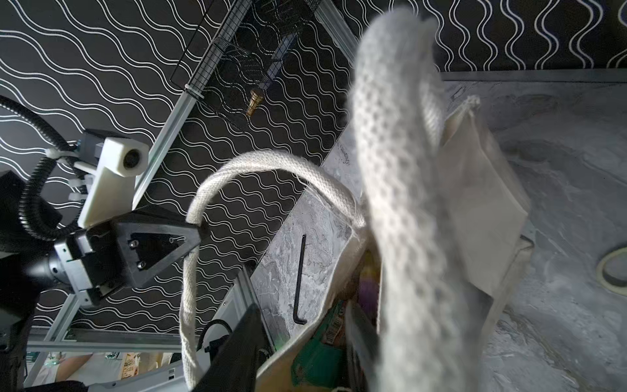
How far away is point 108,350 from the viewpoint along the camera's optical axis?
58.9 centimetres

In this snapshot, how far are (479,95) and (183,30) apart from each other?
607 millimetres

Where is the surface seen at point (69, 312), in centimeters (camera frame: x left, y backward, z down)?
(54.9, -51.3, 26.7)

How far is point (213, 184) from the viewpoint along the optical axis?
0.194 m

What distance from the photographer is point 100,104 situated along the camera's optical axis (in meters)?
0.435

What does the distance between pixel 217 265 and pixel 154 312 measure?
20.8 centimetres

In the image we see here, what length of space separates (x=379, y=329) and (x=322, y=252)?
48.7 cm

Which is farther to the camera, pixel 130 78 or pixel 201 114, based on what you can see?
pixel 201 114

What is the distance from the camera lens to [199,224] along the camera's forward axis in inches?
8.55

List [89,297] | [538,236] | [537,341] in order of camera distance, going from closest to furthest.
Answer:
[89,297] < [537,341] < [538,236]

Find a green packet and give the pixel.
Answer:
[318, 356]

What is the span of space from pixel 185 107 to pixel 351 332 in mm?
543

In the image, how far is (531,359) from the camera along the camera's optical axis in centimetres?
25.7

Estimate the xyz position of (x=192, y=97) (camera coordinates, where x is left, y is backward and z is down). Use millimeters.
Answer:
(248, -490, -196)

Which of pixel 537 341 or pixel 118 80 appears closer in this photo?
pixel 537 341

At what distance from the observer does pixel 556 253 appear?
0.903 feet

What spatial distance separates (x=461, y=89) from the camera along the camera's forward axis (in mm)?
451

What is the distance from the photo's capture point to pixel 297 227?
2.119ft
